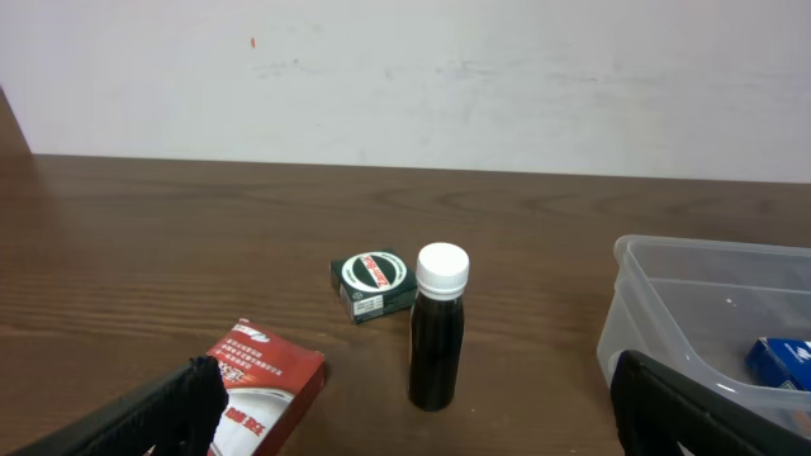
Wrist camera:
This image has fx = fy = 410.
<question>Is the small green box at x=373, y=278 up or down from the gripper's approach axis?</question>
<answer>Down.</answer>
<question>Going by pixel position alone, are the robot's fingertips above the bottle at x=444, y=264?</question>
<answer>No.</answer>
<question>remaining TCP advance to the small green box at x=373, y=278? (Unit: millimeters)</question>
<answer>226 millimetres.</answer>
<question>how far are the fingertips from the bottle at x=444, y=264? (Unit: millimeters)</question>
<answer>137 millimetres.</answer>
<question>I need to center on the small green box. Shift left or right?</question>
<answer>Left.</answer>
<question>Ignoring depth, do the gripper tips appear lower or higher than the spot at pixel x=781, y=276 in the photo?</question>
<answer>Lower.</answer>
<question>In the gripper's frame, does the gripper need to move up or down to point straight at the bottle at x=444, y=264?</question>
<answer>Down.</answer>
